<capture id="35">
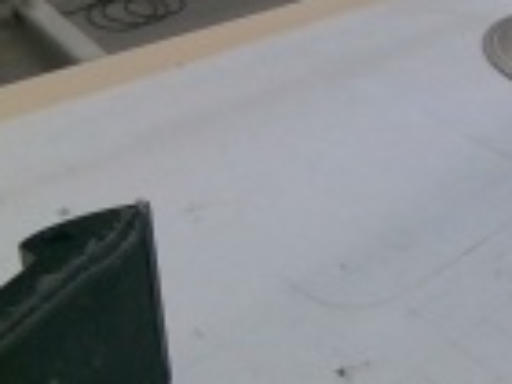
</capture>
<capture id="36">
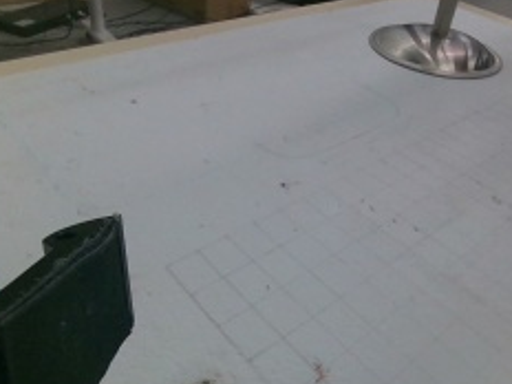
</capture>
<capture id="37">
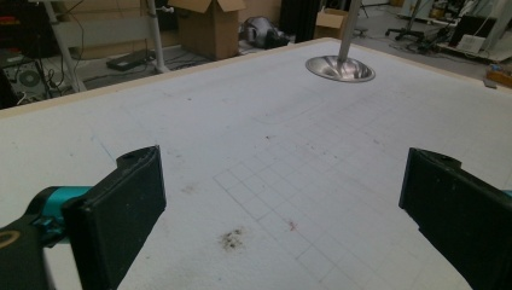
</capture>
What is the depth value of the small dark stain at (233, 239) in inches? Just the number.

8.8

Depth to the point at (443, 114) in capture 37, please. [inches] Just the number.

17.1

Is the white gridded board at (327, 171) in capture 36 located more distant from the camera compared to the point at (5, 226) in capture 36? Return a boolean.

true

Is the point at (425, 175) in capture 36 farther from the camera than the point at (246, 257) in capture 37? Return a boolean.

true

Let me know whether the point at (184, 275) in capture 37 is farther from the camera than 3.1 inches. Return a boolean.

true

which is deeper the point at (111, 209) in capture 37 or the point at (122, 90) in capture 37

point at (122, 90) in capture 37

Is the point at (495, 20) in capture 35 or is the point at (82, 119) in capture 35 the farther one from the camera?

point at (495, 20) in capture 35

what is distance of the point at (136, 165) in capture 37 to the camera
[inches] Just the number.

2.8

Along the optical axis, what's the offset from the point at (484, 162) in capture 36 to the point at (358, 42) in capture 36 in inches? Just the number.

7.1

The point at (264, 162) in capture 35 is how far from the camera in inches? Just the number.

15.9

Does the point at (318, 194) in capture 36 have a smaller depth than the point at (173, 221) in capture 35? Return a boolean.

true

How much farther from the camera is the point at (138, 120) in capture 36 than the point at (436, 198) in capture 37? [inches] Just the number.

11.7

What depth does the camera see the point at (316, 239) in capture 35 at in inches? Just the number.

13.9

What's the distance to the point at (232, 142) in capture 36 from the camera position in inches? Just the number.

14.1

